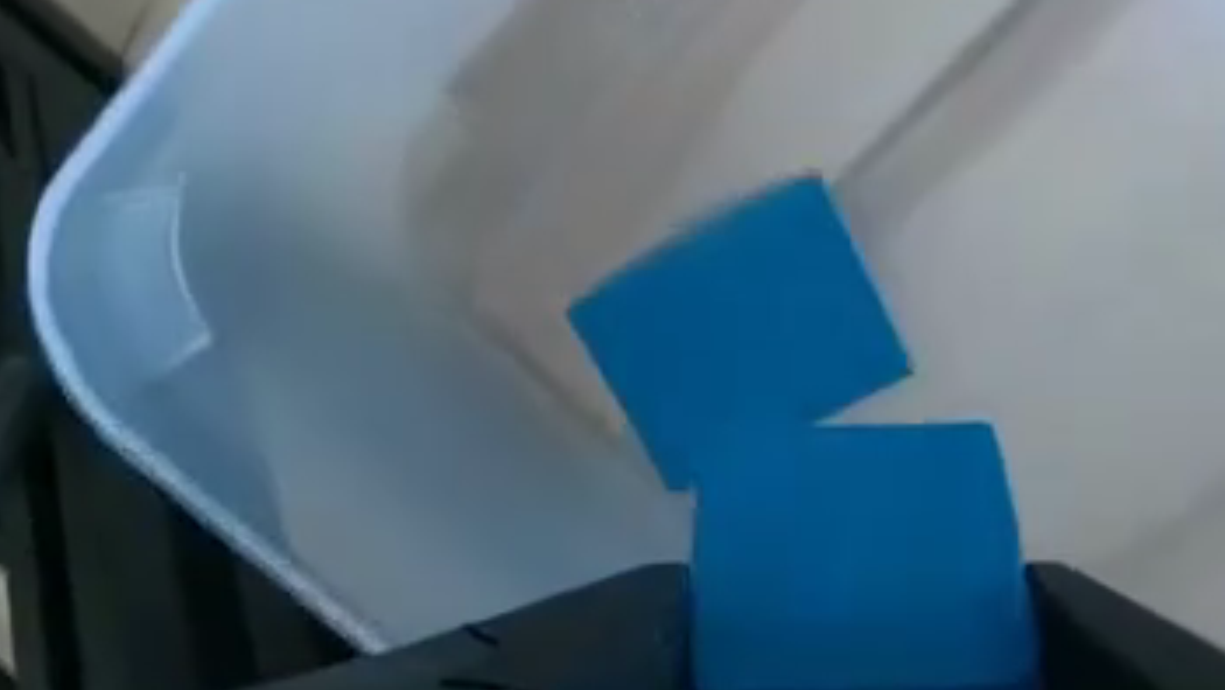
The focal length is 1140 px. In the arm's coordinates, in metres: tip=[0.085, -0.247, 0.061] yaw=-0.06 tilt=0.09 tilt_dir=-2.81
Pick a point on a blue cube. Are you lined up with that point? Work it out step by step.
Blue cube: pixel (852, 614)
Spot straight below the gripper: (854, 620)
Gap right in the image ≈ 0.000 m
Gap up in the image ≈ 0.007 m
Image right, in the arm's axes = (cos(yaw), sin(yaw)) = (cos(-0.06), sin(-0.06)) = (0.998, -0.060)
Image up, in the arm's axes = (-sin(yaw), cos(yaw)) = (0.060, 0.998)
Move = gap right × image right + gap up × image up = 0.000 × (0.998, -0.060) + 0.007 × (0.060, 0.998) = (0.000, 0.007) m
Target = tip + move = (0.085, -0.247) + (0.000, 0.007) = (0.085, -0.240) m
Distance to move = √(0.000² + 0.007²) = 0.007 m
Lined up (within 0.02 m)? 0.007 < 0.02, so yes
